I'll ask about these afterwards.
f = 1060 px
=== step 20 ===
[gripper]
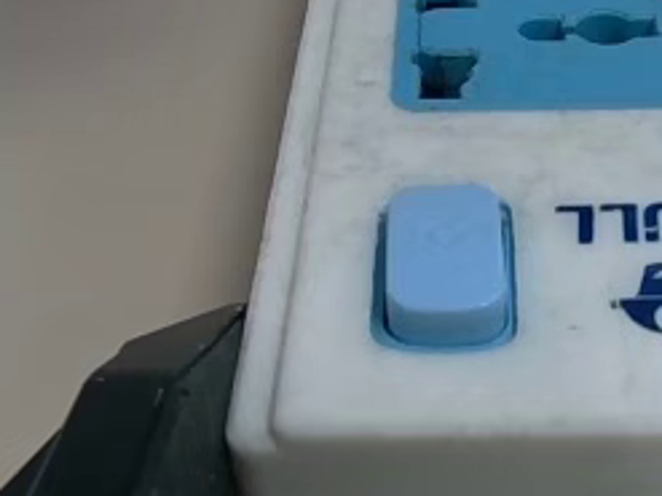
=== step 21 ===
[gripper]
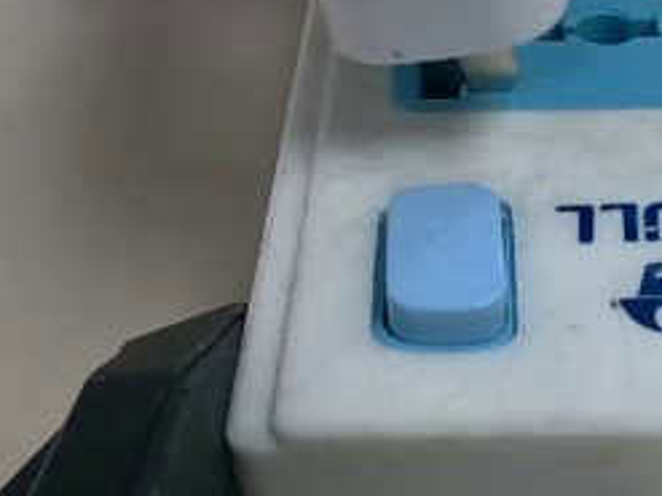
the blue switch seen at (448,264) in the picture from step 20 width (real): 0.5 inches
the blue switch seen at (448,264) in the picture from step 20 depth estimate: 3.6 inches
